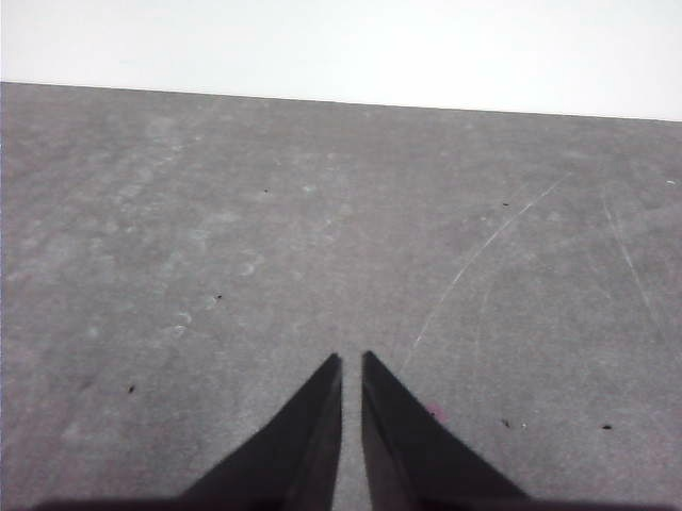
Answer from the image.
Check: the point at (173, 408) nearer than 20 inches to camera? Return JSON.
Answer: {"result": true}
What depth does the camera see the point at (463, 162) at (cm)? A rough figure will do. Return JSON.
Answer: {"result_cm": 53}
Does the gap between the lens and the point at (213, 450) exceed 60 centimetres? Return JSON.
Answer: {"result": false}
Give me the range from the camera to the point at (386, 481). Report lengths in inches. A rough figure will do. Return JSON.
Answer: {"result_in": 3}
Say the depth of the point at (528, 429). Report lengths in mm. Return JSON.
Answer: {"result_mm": 247}
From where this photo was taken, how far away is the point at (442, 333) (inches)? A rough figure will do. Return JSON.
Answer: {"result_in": 12}
